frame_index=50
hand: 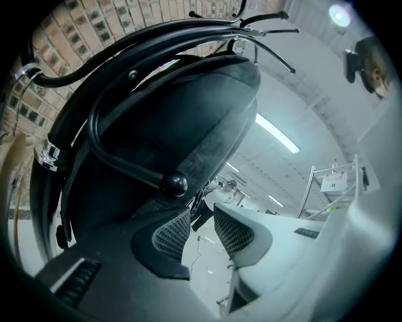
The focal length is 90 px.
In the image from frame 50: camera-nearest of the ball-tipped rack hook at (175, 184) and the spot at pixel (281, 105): ball-tipped rack hook at (175, 184)
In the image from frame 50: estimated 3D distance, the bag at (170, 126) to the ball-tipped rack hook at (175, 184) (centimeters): 4.7
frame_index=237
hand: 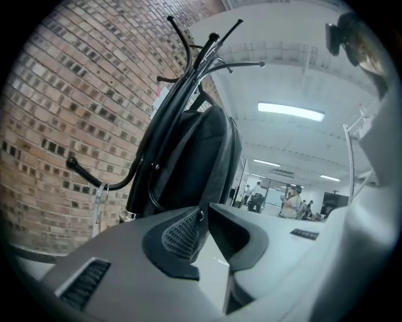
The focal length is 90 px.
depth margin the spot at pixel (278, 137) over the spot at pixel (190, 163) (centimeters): 218.1
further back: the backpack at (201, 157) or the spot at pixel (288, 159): spot at pixel (288, 159)
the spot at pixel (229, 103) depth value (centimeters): 196.6
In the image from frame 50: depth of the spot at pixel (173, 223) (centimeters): 7.6
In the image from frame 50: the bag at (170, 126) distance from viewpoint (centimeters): 7.6
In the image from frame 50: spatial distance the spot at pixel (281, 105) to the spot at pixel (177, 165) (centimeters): 204.1
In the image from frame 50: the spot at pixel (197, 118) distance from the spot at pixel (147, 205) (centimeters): 8.9
